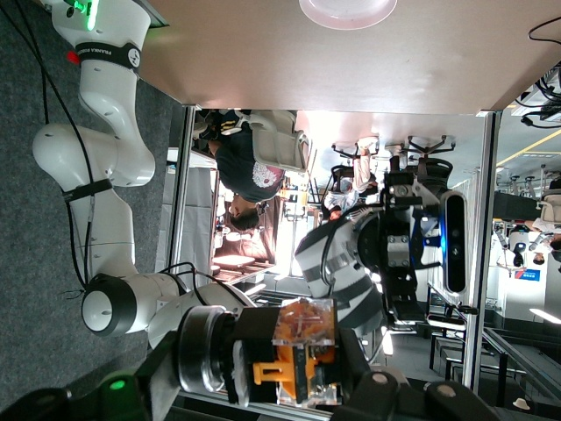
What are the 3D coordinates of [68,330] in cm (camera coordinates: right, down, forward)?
(-63.9, 34.4, 100.1)

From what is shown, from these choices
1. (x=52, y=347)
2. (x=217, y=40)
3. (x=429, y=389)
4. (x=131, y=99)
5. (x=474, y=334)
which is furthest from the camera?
(x=474, y=334)

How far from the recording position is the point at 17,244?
818mm

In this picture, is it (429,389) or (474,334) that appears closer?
(429,389)

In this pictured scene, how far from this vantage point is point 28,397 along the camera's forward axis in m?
0.103

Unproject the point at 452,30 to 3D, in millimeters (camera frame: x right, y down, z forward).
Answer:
(376, -408, 746)

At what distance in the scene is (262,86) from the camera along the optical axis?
1149mm

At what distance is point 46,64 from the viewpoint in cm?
83.8

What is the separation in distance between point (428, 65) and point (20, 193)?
108.9 cm

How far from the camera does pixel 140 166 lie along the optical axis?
0.765m

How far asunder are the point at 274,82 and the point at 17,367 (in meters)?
1.071

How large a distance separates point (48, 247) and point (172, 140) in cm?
70.6

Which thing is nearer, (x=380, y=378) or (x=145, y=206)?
(x=380, y=378)

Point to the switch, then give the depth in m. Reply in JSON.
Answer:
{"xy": [302, 346], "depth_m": 0.125}

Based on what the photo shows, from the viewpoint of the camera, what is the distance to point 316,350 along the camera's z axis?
0.130 meters

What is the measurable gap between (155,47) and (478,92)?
0.976 m

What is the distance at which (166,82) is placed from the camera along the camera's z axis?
116.9 cm

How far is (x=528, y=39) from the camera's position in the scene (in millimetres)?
761
